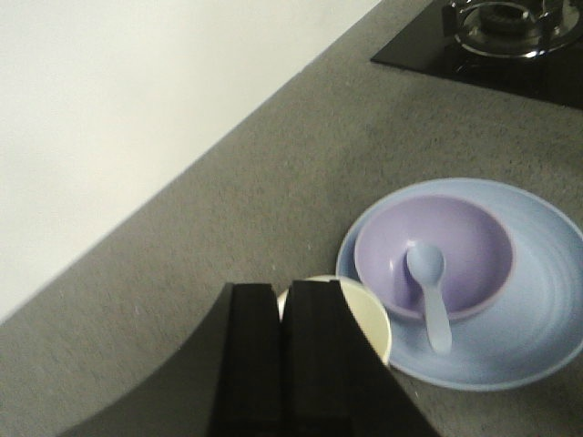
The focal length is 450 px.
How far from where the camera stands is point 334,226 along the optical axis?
0.53 meters

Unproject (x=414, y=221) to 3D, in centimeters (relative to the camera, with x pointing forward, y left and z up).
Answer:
(46.4, -13.9, -2.3)

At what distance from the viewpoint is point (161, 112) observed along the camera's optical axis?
627mm

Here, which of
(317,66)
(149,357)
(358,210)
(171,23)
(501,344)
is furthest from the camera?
(317,66)

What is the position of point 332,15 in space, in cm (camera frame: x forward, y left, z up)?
(78.3, -9.0, 31.8)

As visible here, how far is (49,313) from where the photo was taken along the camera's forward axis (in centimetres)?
57.2

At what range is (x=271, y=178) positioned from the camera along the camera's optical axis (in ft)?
2.03

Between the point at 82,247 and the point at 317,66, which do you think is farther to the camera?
the point at 317,66

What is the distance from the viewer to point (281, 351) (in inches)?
3.50

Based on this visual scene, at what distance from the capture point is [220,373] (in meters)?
0.08

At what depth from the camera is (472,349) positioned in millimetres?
386

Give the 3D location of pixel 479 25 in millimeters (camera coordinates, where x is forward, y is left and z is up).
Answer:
(668, -295, 256)

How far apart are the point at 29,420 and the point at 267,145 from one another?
44.2 cm

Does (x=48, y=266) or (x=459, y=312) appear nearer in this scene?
(x=459, y=312)

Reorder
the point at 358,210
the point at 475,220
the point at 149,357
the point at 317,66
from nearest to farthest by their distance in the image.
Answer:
the point at 475,220 < the point at 149,357 < the point at 358,210 < the point at 317,66

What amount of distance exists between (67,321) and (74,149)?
212mm

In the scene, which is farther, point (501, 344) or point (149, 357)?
point (149, 357)

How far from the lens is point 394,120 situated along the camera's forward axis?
2.039 ft

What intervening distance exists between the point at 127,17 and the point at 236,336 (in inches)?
21.65

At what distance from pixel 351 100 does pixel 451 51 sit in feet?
0.55

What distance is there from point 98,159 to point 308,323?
1.832ft

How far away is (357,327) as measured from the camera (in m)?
0.10

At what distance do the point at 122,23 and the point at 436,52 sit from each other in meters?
0.45
